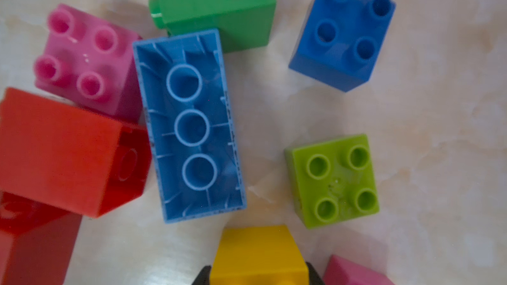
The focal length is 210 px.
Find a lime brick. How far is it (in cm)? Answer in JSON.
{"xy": [331, 166], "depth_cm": 8.6}
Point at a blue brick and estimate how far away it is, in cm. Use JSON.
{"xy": [193, 125], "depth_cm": 8.6}
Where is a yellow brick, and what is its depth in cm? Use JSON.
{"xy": [259, 276], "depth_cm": 7.2}
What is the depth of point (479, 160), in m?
0.11
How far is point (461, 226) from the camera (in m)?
0.11
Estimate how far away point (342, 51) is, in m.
0.09
